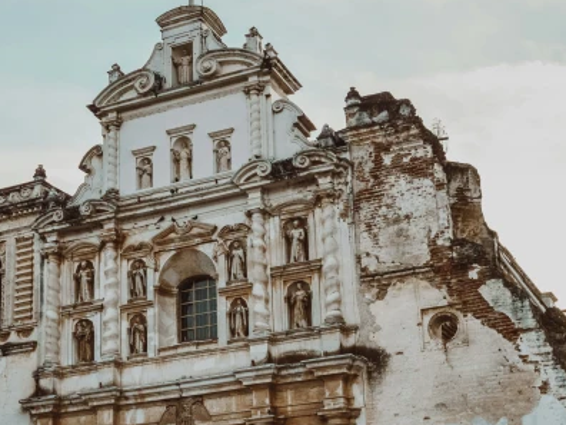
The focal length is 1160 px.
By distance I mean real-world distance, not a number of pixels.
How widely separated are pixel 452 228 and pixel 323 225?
2496 millimetres

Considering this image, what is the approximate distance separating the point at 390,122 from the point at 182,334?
601 cm

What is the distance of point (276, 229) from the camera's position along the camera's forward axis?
22688 millimetres

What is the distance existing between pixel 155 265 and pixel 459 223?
6.23m

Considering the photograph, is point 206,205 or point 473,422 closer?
point 473,422

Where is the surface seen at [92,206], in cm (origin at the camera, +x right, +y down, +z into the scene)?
(-401, -12, 2416)

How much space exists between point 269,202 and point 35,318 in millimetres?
5677

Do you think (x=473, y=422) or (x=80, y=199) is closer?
(x=473, y=422)

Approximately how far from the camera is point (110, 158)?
24667 millimetres

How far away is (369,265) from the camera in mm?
21640

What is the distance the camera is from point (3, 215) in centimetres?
2533

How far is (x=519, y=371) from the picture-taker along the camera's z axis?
65.2ft

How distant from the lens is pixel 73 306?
78.7 ft

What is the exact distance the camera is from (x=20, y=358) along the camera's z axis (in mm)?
23969

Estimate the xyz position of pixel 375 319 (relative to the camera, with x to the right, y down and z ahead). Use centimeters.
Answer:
(169, 197, 2130)

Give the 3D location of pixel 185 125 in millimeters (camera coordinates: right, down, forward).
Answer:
(-2049, -1821, 24214)

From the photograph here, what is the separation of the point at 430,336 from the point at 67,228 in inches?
328

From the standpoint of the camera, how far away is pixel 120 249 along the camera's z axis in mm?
24000

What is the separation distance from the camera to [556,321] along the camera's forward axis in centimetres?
2006

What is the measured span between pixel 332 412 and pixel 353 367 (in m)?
0.91
